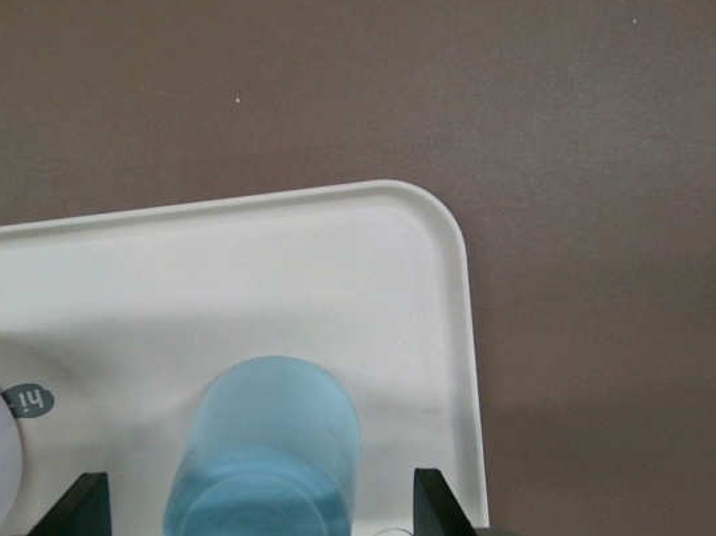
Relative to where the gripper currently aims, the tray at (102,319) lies 7.6 centimetres to the left and 4.2 centimetres up.
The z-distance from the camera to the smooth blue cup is 13.9 centimetres.
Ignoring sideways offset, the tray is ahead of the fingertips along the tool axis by 6.7 centimetres.
